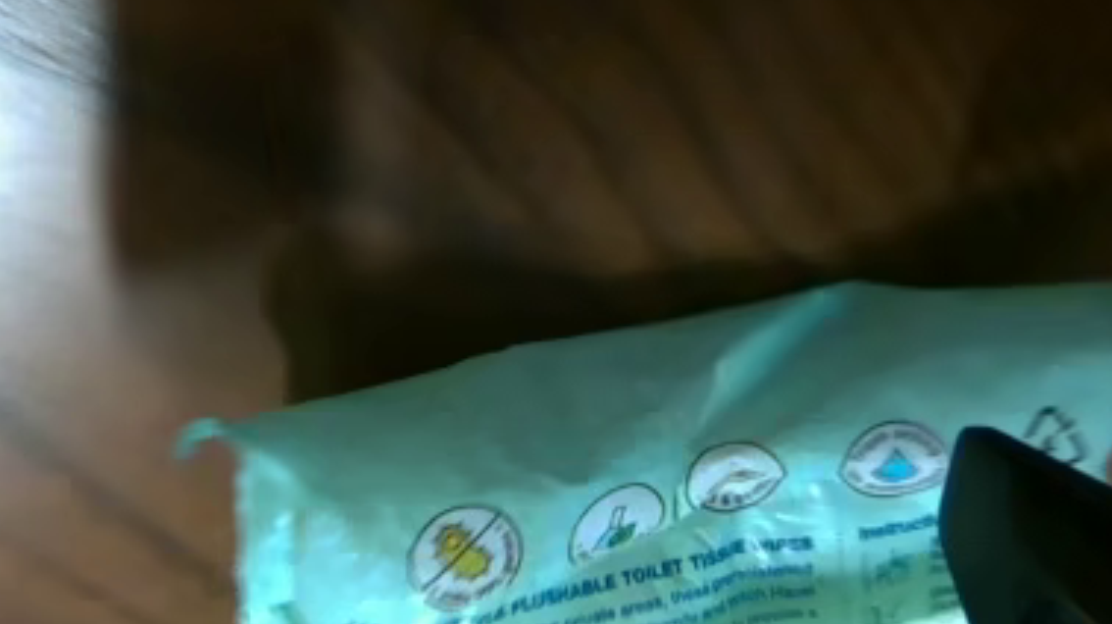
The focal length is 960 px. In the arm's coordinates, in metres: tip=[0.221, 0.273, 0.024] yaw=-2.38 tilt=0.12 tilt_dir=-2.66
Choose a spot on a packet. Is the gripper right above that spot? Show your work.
Packet: pixel (601, 525)
Spot straight below the gripper: (420, 421)
Error right in the image ~ 0.021 m
Error up in the image ~ -0.013 m
Image right, in the arm's axes = (cos(yaw), sin(yaw)) = (cos(-2.38), sin(-2.38)) = (-0.724, -0.690)
Image up, in the arm's axes = (-sin(yaw), cos(yaw)) = (0.690, -0.724)
Move = error right * image right + error up * image up = 0.021 * (-0.724, -0.690) + (-0.013) * (0.690, -0.724) = (-0.024, -0.005) m
Goal = tip + move = (0.221, 0.273) + (-0.024, -0.005) = (0.197, 0.268) m
Length of the move = sqrt((-0.024)**2 + (-0.005)**2) = 0.025 m
Lined up (within 0.02 m)? 0.025 >= 0.02, so no
